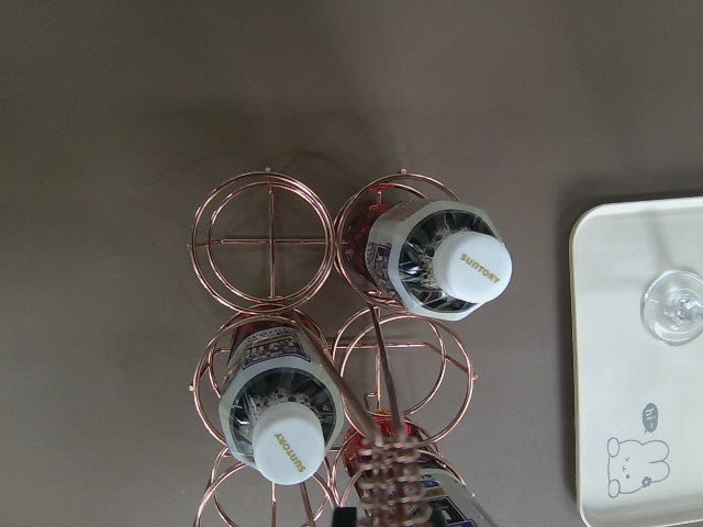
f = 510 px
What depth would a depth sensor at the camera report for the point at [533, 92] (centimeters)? 43.7
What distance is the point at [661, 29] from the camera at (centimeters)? 44.4
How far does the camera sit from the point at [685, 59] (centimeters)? 44.9
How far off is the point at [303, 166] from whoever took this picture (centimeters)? 42.1
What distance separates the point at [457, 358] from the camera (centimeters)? 45.4
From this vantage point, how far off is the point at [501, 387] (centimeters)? 46.1
